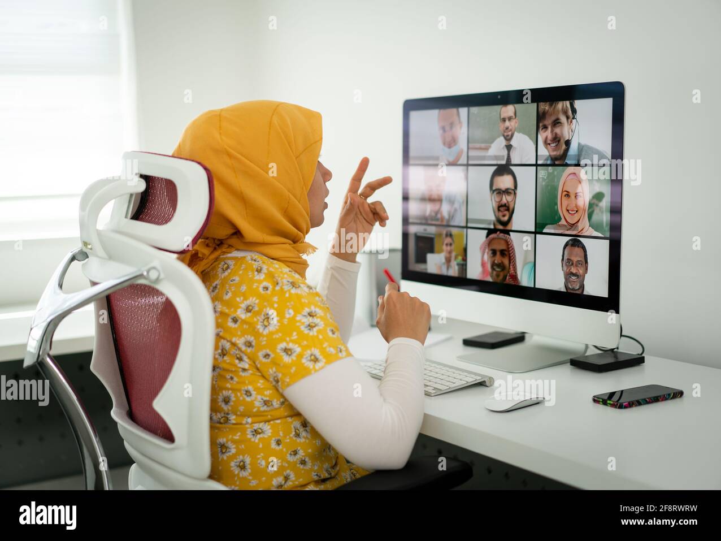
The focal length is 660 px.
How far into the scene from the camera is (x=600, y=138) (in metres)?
1.22

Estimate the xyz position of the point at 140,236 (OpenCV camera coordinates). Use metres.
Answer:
(-0.30, -0.05, 0.90)

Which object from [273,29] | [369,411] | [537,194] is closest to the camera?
[369,411]

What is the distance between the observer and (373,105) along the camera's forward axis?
2.24m

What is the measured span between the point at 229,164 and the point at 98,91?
67.7 inches

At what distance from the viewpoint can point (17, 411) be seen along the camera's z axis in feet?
7.54

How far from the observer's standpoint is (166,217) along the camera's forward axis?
0.91 m

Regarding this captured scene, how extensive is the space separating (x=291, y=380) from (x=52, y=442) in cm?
179

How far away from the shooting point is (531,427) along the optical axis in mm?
1037

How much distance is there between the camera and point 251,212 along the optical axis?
1.09 m

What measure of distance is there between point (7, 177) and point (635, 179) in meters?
2.14

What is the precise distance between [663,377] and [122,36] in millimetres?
2234

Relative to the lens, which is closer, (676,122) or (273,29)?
(676,122)

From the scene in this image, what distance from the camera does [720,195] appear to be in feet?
4.47

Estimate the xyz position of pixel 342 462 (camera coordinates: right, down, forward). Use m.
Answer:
(-0.03, 0.32, 1.12)

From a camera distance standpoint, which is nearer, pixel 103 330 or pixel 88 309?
pixel 103 330

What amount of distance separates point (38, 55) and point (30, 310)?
0.93 m

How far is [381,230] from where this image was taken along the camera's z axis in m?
2.24

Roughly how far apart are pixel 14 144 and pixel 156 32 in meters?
0.69

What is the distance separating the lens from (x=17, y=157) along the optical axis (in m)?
2.43

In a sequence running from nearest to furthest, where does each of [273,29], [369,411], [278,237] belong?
[369,411] → [278,237] → [273,29]

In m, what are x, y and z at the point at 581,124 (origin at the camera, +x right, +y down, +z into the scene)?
(0.42, -0.28, 1.25)

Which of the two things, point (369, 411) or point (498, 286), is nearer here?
point (369, 411)
